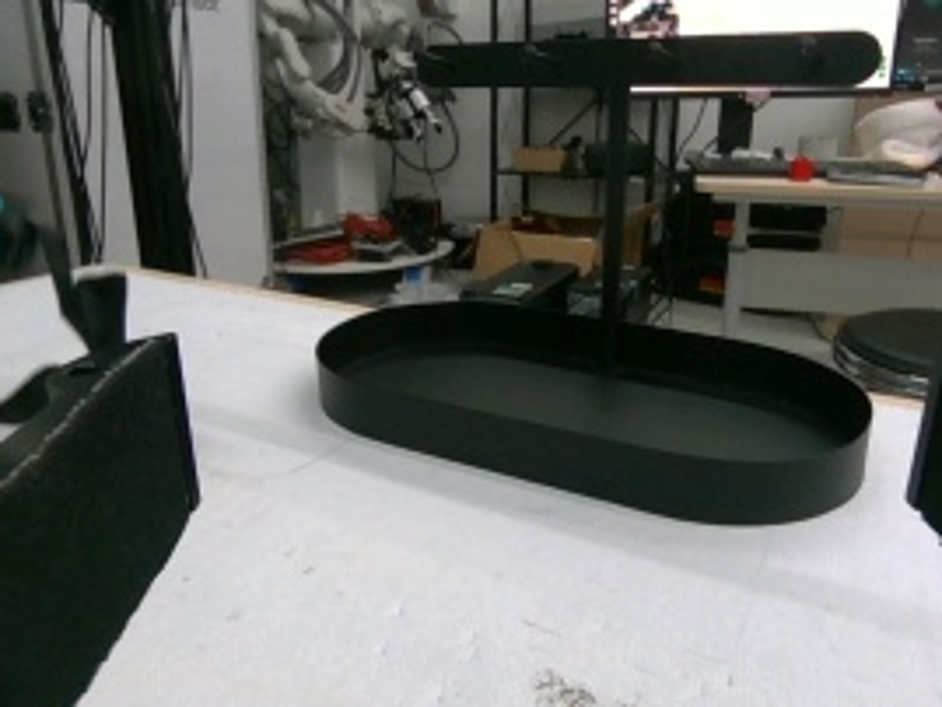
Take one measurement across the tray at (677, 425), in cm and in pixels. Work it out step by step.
Physical span: about 28.9 cm
Edges: (321, 365), (863, 455)
Span in the image = sqrt((863 - 321)^2 + (455 - 365)^2) = 549 px
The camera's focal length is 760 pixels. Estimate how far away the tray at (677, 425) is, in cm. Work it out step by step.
Depth = focal length * physical span / span in the image = 760 * 28.9 / 549 = 40.0 cm
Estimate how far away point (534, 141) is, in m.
3.467
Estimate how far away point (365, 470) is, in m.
0.358
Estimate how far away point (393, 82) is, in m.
3.106
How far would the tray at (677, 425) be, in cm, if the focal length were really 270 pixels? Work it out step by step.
Depth = focal length * physical span / span in the image = 270 * 28.9 / 549 = 14.2 cm
